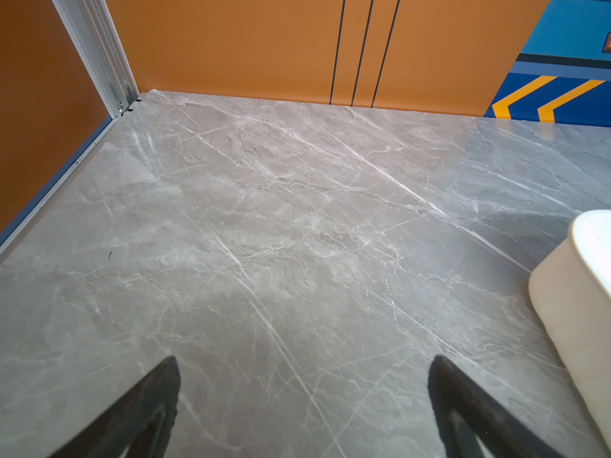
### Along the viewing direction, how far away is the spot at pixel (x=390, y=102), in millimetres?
441 millimetres

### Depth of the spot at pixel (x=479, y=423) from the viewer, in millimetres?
71 millimetres

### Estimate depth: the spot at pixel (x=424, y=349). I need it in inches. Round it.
7 inches

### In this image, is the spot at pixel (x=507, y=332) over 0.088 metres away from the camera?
yes

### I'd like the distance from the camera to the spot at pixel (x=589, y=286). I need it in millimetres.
161 millimetres

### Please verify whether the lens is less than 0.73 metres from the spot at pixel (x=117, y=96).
yes

